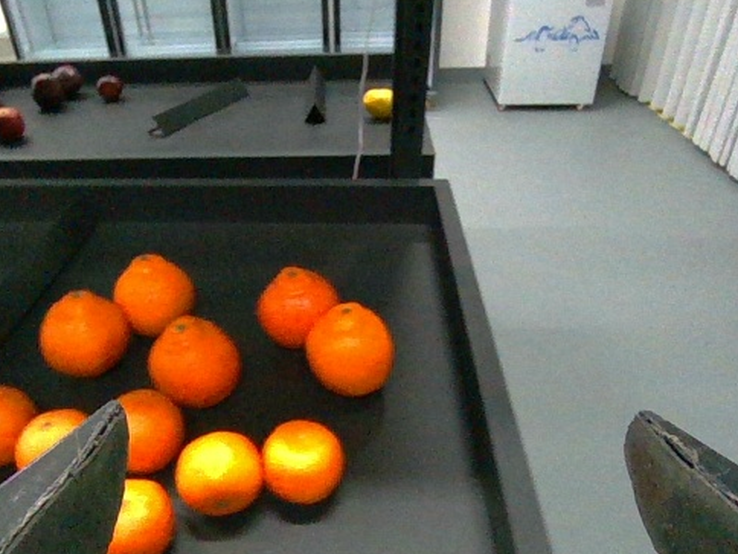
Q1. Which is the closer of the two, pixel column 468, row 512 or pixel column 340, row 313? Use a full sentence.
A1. Checking pixel column 468, row 512 against pixel column 340, row 313, the one with less depth is pixel column 468, row 512.

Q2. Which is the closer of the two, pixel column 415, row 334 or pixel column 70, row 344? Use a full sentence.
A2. Checking pixel column 415, row 334 against pixel column 70, row 344, the one with less depth is pixel column 70, row 344.

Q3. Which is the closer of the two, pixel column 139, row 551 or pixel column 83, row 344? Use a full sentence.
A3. Checking pixel column 139, row 551 against pixel column 83, row 344, the one with less depth is pixel column 139, row 551.

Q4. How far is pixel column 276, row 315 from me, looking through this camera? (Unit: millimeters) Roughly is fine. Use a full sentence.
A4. Looking through the camera, pixel column 276, row 315 is about 672 millimeters away.

